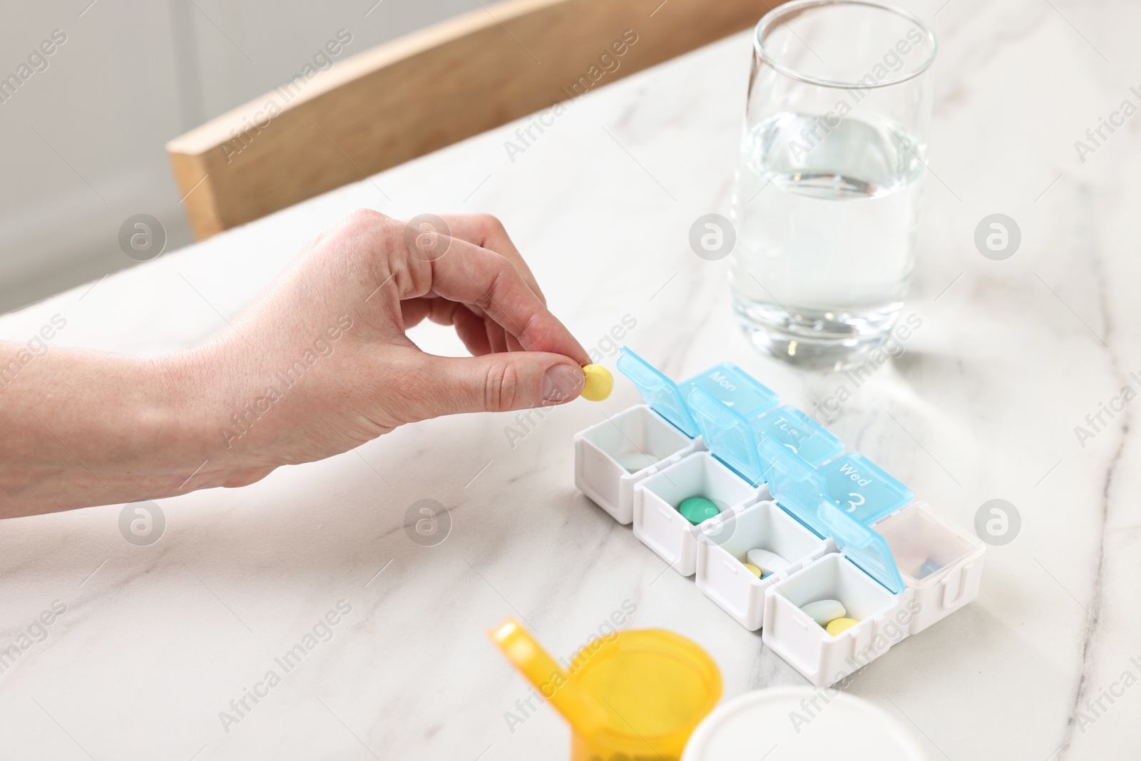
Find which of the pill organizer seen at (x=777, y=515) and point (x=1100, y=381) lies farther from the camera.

Point (x=1100, y=381).

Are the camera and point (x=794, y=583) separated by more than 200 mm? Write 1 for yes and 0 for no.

1

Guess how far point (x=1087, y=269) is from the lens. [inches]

24.3 in.

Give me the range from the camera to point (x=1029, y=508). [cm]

51.5 cm.

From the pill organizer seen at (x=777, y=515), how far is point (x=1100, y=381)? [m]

0.150 m.

